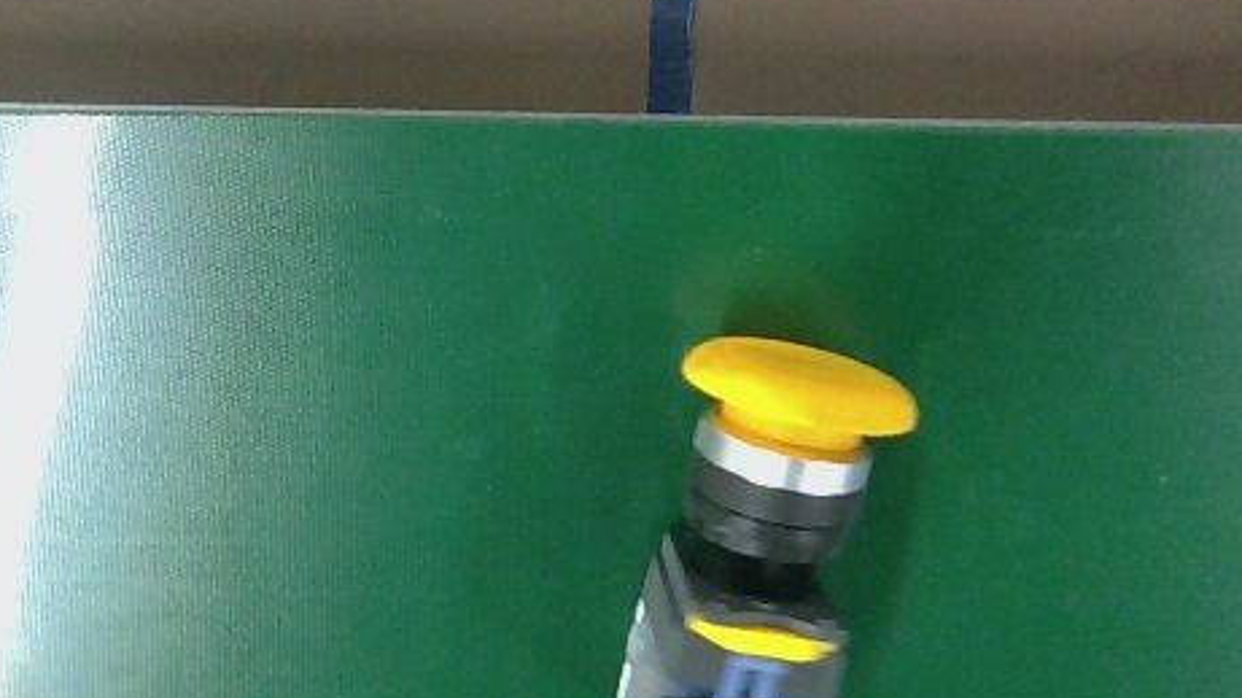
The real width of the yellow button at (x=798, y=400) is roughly 0.7 inches.
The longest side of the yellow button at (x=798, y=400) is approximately 1.6 inches.
